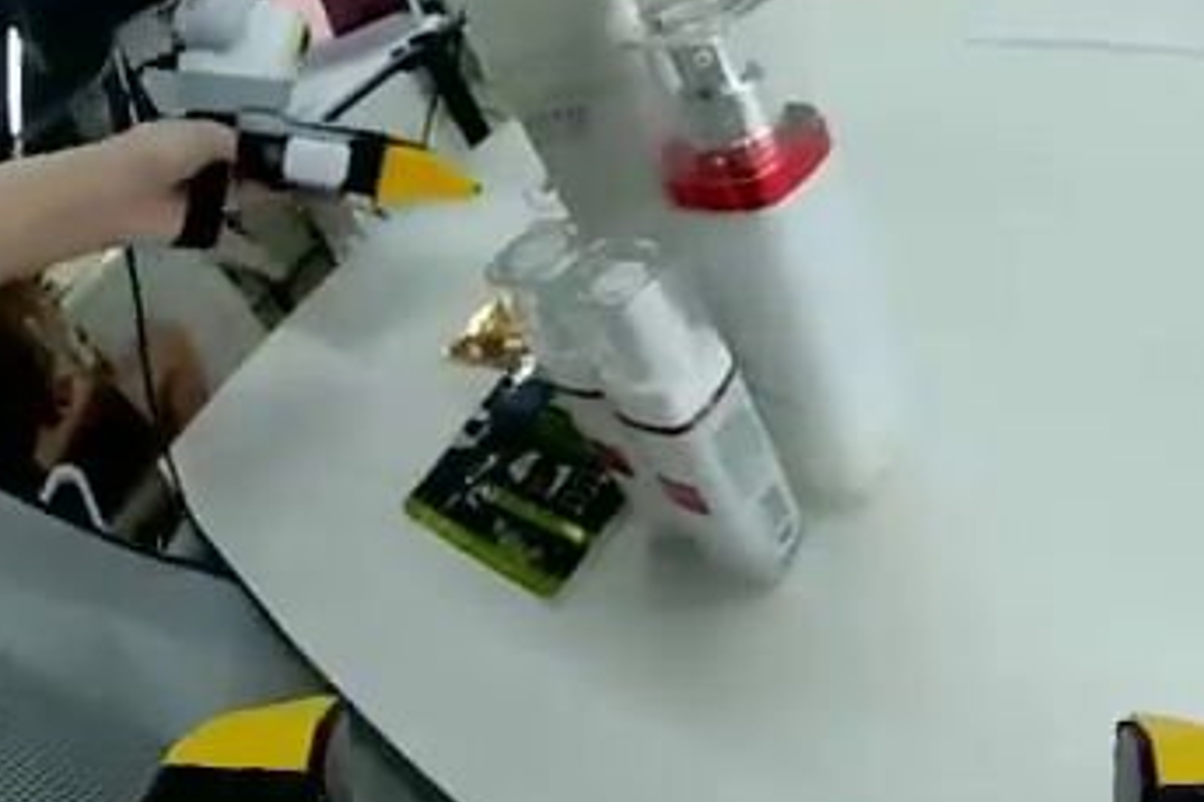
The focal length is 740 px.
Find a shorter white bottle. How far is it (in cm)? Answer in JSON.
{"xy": [673, 383], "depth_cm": 17.7}
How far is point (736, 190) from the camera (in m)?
0.172
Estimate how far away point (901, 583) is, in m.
0.219
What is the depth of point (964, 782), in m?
0.168
